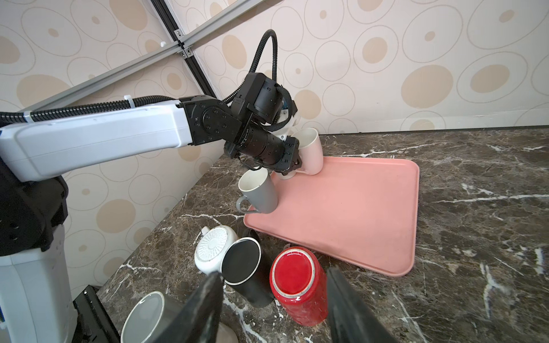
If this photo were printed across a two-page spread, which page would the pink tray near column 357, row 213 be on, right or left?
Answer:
right
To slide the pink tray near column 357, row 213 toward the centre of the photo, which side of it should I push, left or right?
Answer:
right
